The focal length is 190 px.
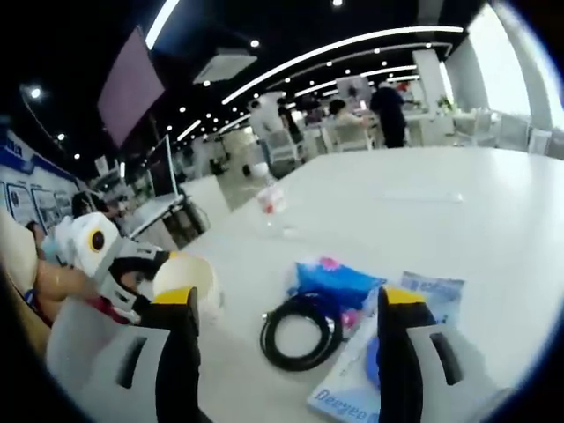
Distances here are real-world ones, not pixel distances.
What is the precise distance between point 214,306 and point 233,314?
0.139 metres

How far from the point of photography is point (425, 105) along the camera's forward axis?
11.854ft

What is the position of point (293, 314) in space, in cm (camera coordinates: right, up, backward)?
(1.1, -15.2, -23.7)

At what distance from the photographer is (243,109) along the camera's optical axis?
477.0 centimetres

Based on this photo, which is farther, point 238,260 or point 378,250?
point 238,260

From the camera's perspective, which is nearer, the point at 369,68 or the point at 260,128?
the point at 260,128

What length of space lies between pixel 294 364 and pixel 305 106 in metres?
3.250

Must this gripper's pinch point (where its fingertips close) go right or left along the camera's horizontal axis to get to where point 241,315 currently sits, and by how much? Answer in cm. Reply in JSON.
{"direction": "left", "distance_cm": 8.4}

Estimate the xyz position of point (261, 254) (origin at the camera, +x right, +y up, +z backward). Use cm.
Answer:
(-5.4, -10.4, -40.9)

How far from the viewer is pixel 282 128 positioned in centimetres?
313.3

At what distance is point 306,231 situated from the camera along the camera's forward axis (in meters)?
0.437

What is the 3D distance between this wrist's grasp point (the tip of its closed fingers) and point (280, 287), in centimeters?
19.0

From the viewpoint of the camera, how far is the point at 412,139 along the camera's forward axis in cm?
228.4

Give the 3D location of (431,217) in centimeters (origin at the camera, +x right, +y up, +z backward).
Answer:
(31.2, -2.0, -31.1)

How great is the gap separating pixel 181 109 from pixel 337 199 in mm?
4894

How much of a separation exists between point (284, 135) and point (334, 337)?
3.281m

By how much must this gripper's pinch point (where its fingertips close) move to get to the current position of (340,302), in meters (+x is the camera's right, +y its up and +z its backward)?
(0.060, -0.068, -0.085)

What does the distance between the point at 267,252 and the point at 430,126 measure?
3018 millimetres

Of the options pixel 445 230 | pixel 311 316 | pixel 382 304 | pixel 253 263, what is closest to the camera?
pixel 382 304

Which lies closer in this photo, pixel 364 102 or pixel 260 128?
pixel 364 102

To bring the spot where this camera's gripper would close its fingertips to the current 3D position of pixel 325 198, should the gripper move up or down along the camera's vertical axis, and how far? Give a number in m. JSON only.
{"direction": "up", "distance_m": 0.083}

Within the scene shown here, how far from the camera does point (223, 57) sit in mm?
2141

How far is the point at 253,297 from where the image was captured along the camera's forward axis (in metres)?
0.294

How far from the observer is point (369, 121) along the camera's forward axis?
7.170 feet

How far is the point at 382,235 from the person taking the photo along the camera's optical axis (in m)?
0.328

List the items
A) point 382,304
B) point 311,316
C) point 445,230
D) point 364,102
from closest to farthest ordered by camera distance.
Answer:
point 382,304, point 311,316, point 445,230, point 364,102

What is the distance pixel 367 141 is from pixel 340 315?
2.432 metres
